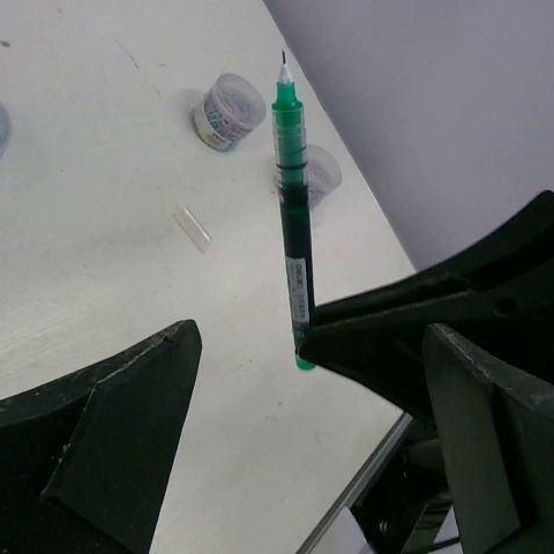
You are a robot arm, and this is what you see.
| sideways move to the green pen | 0.2 inches left |
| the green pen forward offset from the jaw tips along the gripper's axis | 1.4 inches |
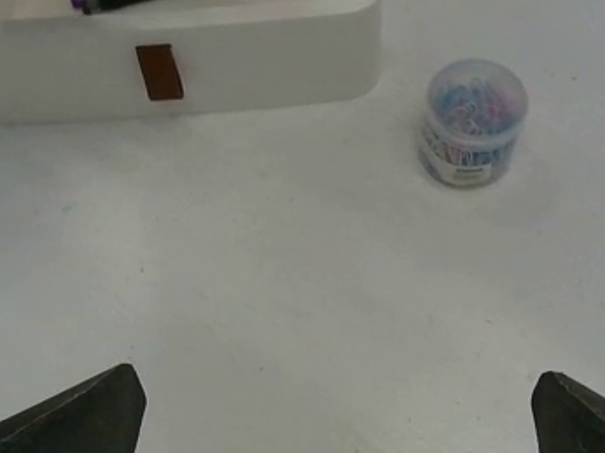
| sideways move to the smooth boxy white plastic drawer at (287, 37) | 1.6 inches left |
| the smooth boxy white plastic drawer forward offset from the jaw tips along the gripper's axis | 11.7 inches |
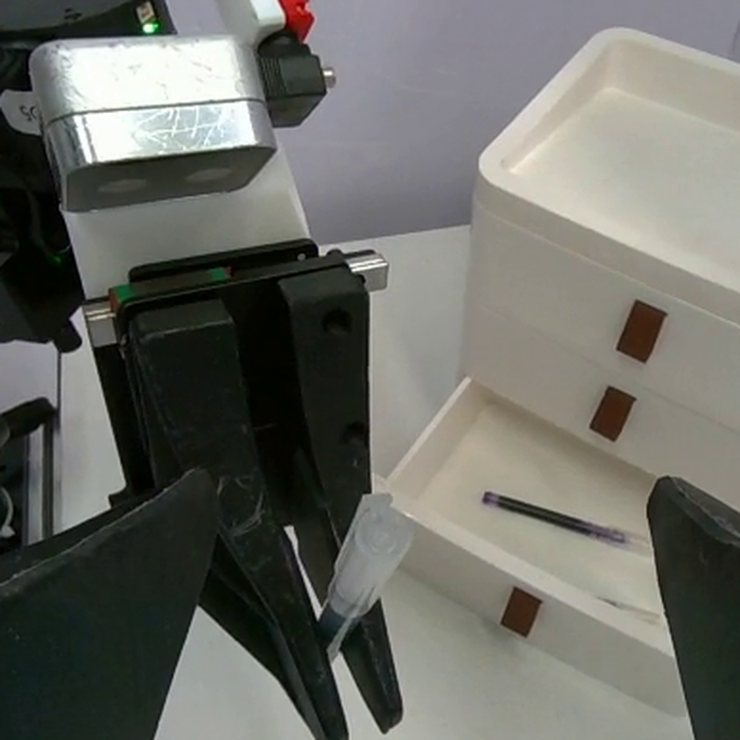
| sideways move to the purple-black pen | 4.3 inches right |
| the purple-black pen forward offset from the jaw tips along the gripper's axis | 8.2 inches |
